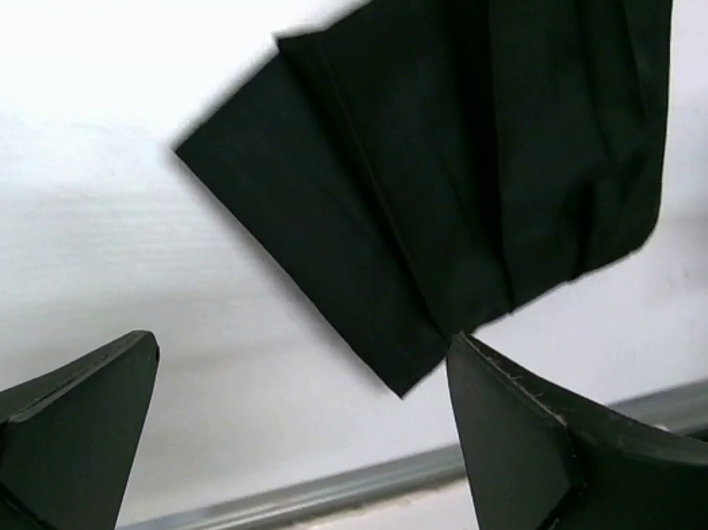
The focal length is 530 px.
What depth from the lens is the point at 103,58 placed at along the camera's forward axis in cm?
25.1

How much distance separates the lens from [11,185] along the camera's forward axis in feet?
0.808

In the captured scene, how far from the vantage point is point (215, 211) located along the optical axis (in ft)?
0.948

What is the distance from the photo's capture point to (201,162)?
27.5cm

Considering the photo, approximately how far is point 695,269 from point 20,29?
0.505m

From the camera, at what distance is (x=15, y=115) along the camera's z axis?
241 millimetres

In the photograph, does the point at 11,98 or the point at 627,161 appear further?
the point at 627,161

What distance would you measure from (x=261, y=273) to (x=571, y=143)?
0.620ft

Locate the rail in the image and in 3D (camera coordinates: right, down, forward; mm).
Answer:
[302,496], at (-35, 158, 353)

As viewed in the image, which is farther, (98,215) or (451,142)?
(451,142)

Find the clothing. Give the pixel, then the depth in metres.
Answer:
(478, 158), 0.306 metres

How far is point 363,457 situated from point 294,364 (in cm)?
9.3

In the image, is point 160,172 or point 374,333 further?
point 374,333

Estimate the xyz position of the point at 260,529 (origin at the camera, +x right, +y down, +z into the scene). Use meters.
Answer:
(-0.063, 0.177, 0.345)

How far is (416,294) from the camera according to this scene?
32.1 cm

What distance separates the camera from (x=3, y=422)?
0.079 meters

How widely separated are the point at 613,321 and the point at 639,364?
59 millimetres

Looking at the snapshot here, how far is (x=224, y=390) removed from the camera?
1.026 ft

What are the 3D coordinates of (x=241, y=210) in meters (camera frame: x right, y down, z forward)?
(-0.060, -0.029, 0.283)
